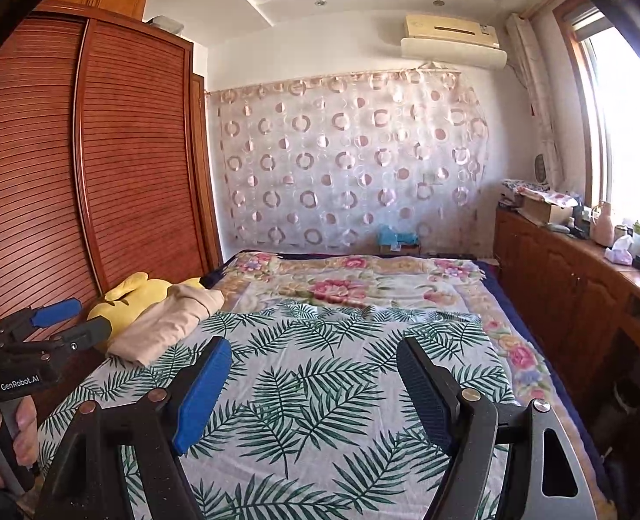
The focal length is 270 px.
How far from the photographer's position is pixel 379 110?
1.686 meters

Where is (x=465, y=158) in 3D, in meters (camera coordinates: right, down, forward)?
(1.103, -0.779, 1.711)

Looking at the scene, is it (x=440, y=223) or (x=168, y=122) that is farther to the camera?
(x=440, y=223)

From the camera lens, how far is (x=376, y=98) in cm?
165.6

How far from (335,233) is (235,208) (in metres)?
0.848

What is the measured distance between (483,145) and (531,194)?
0.561 metres

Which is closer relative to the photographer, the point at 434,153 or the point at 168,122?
the point at 168,122

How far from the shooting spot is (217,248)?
1.444 meters

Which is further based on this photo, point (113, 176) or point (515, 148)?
point (515, 148)

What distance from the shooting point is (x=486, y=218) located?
1846 millimetres

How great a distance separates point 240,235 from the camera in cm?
218.8

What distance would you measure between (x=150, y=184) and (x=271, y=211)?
3.927ft

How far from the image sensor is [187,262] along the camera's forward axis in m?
1.177

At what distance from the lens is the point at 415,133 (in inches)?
67.09

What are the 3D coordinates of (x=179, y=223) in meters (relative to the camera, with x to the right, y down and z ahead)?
(-0.650, -0.176, 1.116)

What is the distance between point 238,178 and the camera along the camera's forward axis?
6.583ft

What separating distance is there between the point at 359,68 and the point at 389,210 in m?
1.125

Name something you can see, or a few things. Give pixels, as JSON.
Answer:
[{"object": "floral blanket", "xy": [351, 287]}, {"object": "bed", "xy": [546, 391]}]
